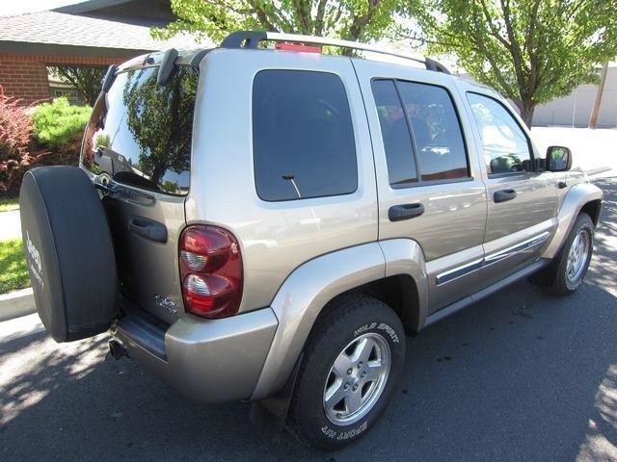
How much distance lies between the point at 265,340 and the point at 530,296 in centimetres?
340

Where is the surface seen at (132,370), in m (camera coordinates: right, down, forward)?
(-1.25, 0.99, 3.23)

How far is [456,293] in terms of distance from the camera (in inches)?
121

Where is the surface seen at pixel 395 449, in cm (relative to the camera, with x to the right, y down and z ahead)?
(48, 120, 248)

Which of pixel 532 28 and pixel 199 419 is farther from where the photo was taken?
pixel 532 28

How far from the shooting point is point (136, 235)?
2.19m

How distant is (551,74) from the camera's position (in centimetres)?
847

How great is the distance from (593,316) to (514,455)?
2162mm

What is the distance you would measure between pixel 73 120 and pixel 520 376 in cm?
774

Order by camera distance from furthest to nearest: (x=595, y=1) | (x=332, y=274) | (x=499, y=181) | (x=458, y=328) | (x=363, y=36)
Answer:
(x=595, y=1), (x=363, y=36), (x=458, y=328), (x=499, y=181), (x=332, y=274)

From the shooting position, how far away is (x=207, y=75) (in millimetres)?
1931

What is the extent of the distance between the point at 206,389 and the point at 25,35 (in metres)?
9.64

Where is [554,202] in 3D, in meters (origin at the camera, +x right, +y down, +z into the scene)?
(2.09, -0.24, 3.86)

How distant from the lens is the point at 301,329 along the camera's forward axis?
2.08 meters

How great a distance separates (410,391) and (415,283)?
2.76 ft

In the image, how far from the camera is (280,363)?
2076mm

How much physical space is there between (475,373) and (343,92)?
7.05 ft

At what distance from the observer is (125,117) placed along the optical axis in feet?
7.91

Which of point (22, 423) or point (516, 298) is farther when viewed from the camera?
point (516, 298)

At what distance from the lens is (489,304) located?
14.0 ft

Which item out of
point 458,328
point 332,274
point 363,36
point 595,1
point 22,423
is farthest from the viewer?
point 595,1

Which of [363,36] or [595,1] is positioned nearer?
[363,36]

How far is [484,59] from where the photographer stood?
890cm
